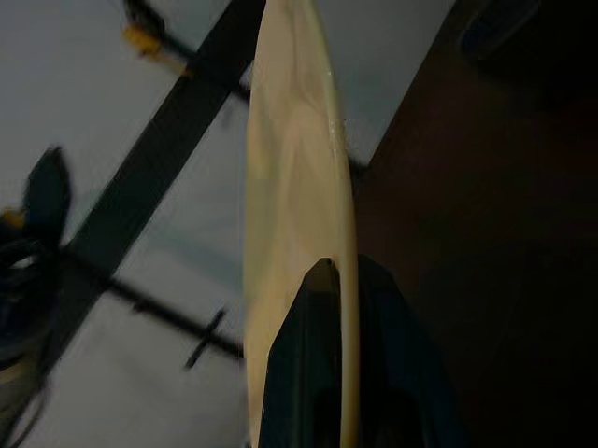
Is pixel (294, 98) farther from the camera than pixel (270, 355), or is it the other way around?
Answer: pixel (294, 98)
